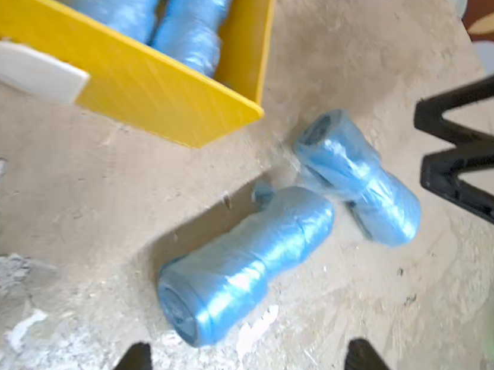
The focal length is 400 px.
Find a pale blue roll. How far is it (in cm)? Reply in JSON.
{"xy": [213, 284], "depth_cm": 17.8}
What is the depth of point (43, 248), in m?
0.17
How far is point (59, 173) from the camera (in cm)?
18.6
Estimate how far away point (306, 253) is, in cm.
22.0
